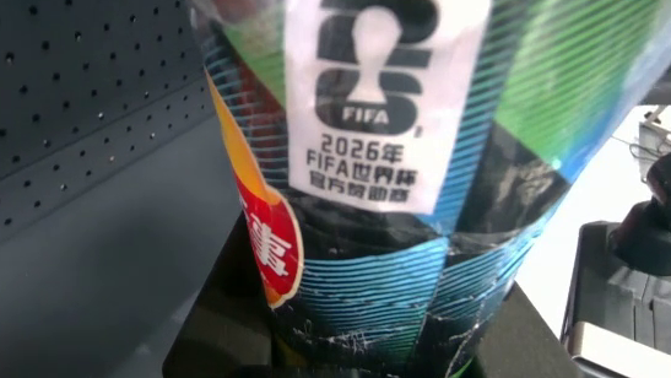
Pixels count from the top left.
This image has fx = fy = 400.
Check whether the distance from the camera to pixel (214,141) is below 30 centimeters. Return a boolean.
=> False
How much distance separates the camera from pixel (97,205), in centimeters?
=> 35.2 centimeters
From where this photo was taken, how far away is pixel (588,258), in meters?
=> 0.519 meters
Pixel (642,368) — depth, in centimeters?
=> 44.4 centimeters
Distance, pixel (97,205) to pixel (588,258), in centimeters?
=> 55.7 centimeters
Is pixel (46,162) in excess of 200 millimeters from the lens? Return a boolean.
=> True
